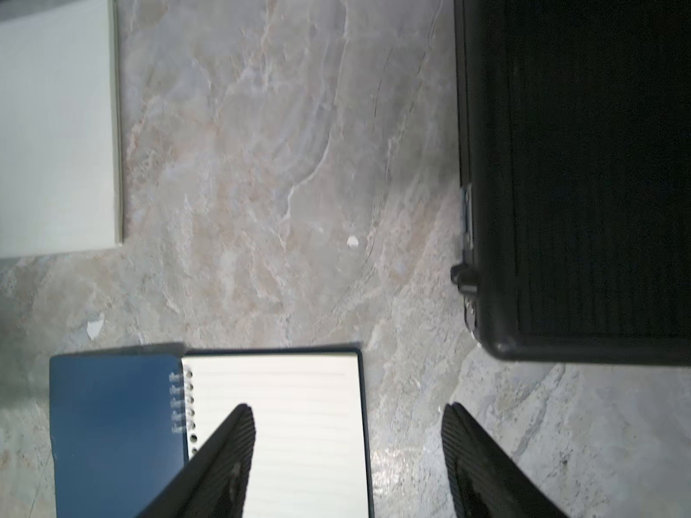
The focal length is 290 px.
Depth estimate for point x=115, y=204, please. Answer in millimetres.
251 millimetres
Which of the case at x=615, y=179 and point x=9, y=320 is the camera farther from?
Point x=9, y=320
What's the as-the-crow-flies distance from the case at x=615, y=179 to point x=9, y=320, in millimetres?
474 millimetres
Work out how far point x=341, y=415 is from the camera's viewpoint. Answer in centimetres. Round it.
22 centimetres
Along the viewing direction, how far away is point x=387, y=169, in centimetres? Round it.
21 centimetres
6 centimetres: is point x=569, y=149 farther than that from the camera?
Yep
